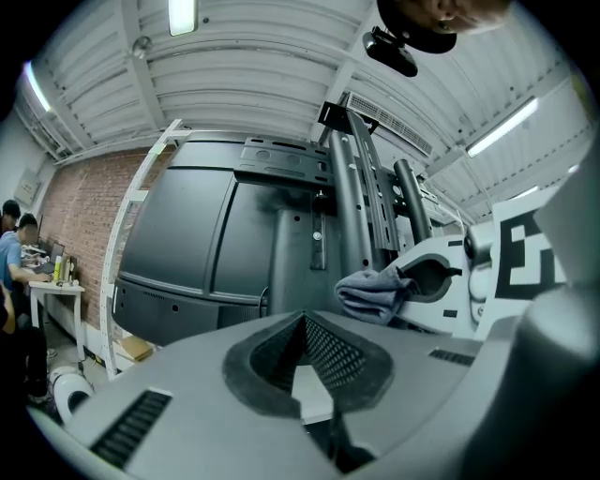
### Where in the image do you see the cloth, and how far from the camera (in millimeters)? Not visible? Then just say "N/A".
(374, 292), 118 millimeters

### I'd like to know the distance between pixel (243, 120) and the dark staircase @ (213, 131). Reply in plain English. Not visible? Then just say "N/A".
N/A

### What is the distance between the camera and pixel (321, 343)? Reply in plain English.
I'd say 83 millimeters.

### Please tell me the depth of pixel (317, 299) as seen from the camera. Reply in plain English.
248 millimeters or so.

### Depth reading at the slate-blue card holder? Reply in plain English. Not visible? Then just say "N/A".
N/A

